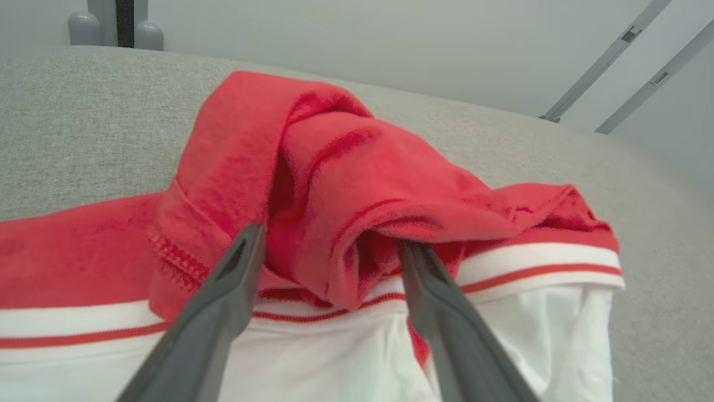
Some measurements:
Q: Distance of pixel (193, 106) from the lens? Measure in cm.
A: Depth: 22.5cm.
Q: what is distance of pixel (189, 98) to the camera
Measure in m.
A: Close to 0.230m.
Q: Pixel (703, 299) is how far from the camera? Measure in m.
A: 0.314m.
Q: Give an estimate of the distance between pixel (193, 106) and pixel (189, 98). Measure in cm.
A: Roughly 1.0cm in a straight line.
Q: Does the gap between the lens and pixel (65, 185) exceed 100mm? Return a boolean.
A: True
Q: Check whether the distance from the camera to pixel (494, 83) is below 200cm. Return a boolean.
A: True
